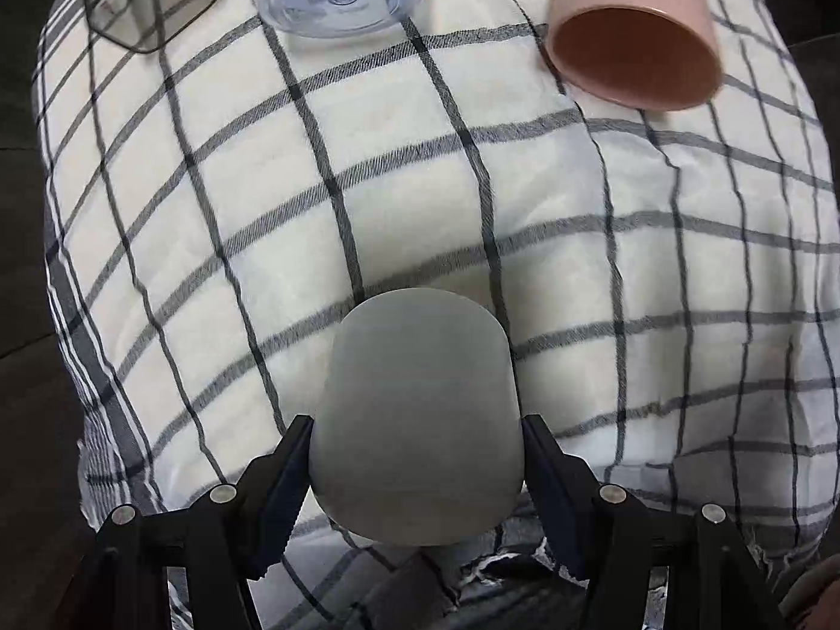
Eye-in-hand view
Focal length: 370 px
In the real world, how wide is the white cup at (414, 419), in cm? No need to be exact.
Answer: 6 centimetres.
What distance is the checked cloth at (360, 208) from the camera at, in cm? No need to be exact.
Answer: 15 centimetres.
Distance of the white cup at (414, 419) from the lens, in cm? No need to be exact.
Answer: 9 centimetres.
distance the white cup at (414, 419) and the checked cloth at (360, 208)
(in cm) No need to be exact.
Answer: 10 centimetres.
